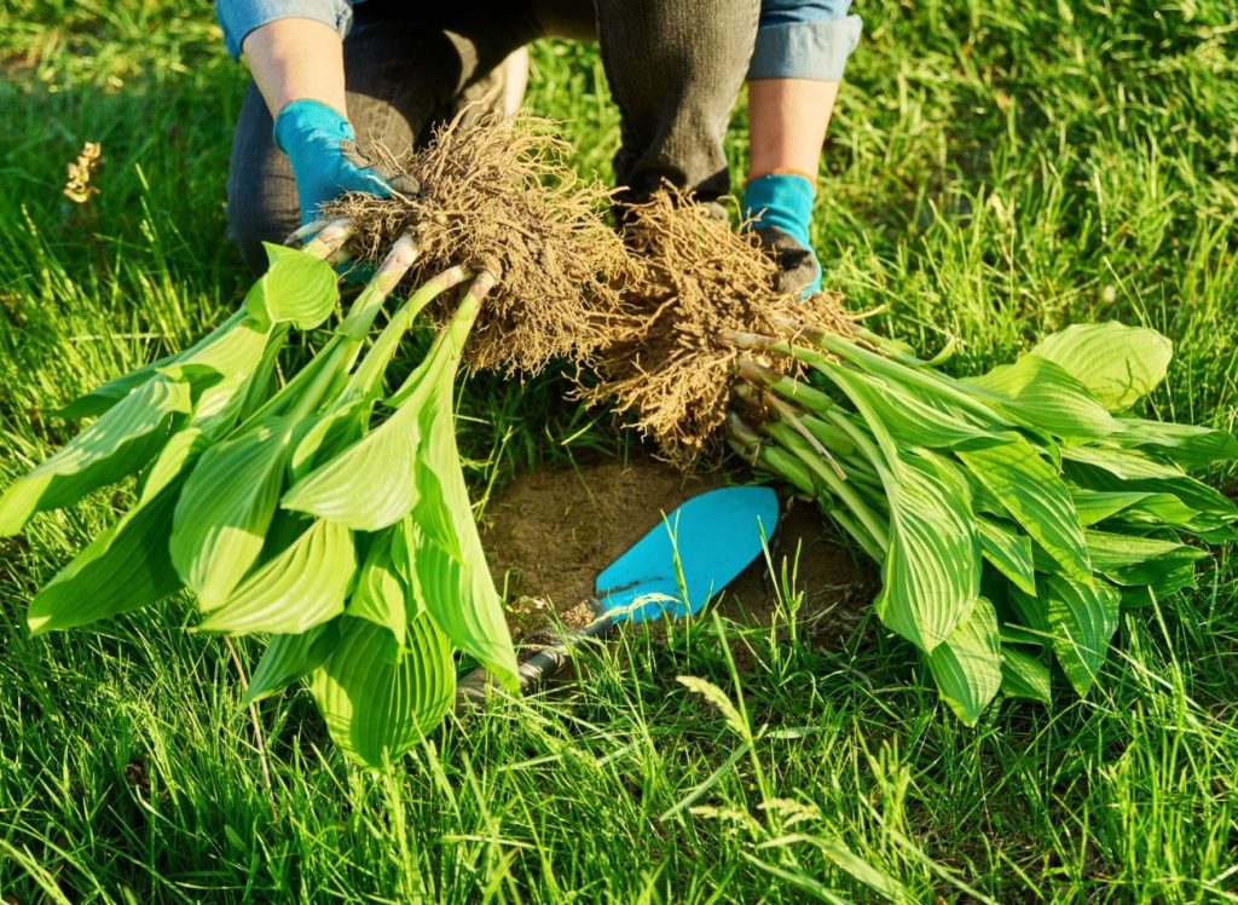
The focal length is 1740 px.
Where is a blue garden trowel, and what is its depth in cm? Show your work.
Position in the image: (663, 571)
Edge pixels: (457, 698), (776, 495)
Span in the image = sqrt((776 - 457)^2 + (698 - 495)^2) = 378 px
Real span ≈ 34.6 cm
Depth = focal length * real span / span in the image = 1740 * 34.6 / 378 = 159.3 cm
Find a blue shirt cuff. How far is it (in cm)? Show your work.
Position in the image: (805, 50)
Edge pixels: (753, 58), (858, 39)
Span in the image = sqrt((858 - 753)^2 + (58 - 39)^2) = 107 px
Real span ≈ 11.3 cm
Depth = focal length * real span / span in the image = 1740 * 11.3 / 107 = 183.8 cm
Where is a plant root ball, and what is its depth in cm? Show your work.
Position in the image: (504, 236)
Edge pixels: (370, 149), (613, 330)
Span in the image = sqrt((613 - 370)^2 + (330 - 149)^2) = 303 px
Real span ≈ 26.7 cm
Depth = focal length * real span / span in the image = 1740 * 26.7 / 303 = 153.3 cm
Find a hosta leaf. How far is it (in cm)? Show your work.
Position in the image: (929, 553)
Edge pixels: (926, 650), (929, 454)
Span in the image = sqrt((929 - 926)^2 + (650 - 454)^2) = 196 px
Real span ≈ 15.8 cm
Depth = focal length * real span / span in the image = 1740 * 15.8 / 196 = 140.3 cm
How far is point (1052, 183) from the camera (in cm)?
200.8
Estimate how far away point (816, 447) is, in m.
1.564
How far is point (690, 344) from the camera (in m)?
1.620
